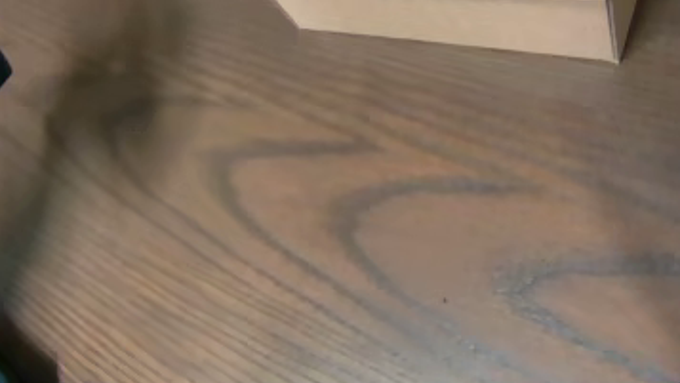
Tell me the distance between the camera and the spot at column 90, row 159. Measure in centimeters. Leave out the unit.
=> 43.8
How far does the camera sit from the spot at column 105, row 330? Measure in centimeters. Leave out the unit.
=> 37.9
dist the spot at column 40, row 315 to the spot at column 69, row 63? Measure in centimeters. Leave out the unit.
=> 19.5
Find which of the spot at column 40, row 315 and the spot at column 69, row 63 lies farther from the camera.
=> spot at column 69, row 63
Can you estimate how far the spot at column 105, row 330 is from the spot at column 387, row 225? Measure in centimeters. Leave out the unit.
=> 19.1
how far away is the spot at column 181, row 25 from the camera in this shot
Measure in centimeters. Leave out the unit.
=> 44.0
